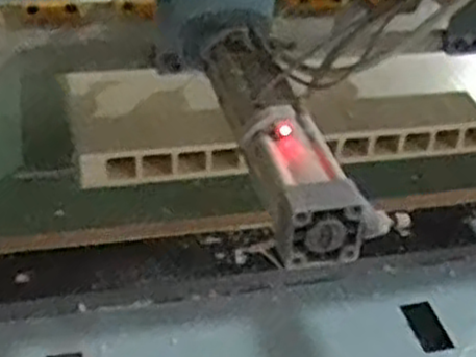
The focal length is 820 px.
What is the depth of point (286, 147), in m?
0.60
